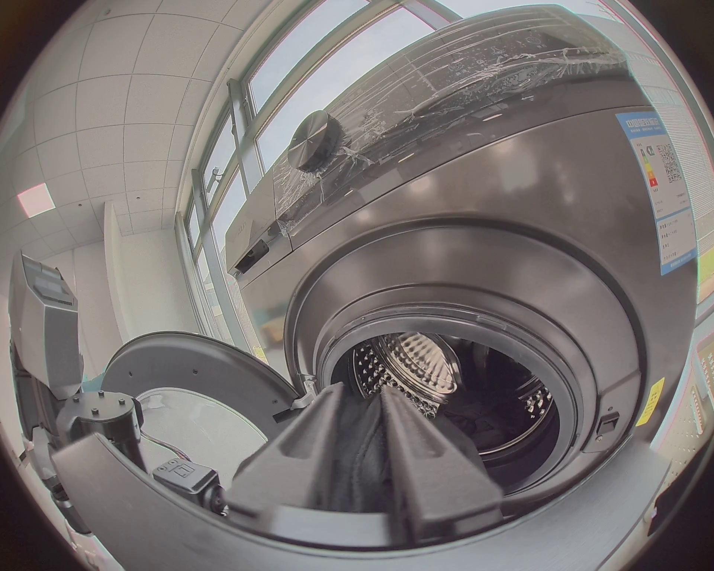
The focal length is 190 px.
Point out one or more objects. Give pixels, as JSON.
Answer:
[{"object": "perforated steel drum", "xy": [415, 360]}]

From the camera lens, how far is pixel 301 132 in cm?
15.3

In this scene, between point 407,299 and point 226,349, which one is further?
point 226,349

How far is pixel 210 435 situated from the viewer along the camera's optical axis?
0.19 meters

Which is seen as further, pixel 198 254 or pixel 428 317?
pixel 198 254

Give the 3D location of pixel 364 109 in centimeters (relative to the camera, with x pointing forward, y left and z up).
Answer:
(12.2, -0.6, 14.1)

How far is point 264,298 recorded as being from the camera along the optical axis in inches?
10.87

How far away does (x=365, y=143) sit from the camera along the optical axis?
0.12 m

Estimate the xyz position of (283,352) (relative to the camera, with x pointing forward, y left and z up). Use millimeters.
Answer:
(292, 120, -110)

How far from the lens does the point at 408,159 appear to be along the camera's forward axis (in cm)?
11.7

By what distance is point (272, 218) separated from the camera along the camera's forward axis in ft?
0.68

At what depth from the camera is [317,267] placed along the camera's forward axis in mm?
197

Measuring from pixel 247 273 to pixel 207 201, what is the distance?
102.22 inches

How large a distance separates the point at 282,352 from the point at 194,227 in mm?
3490

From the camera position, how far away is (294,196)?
178 millimetres

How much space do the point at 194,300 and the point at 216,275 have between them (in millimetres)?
1001

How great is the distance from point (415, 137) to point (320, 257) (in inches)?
5.22

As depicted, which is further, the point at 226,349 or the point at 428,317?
the point at 226,349
